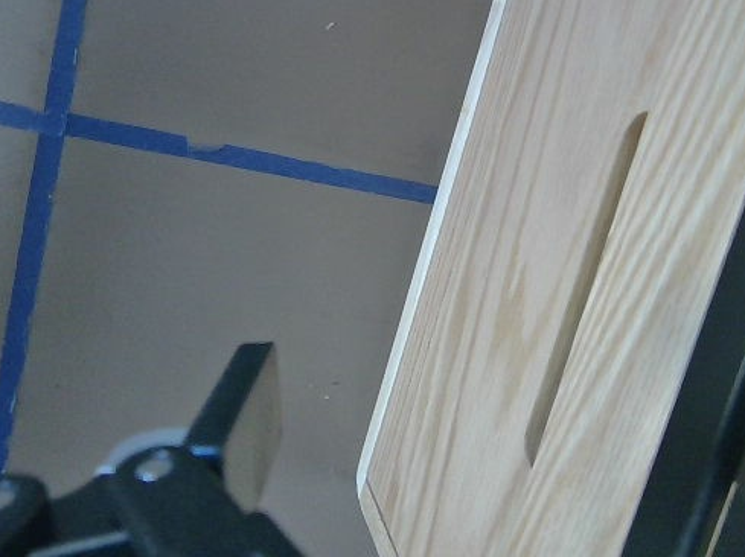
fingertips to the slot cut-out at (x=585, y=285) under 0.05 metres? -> No.
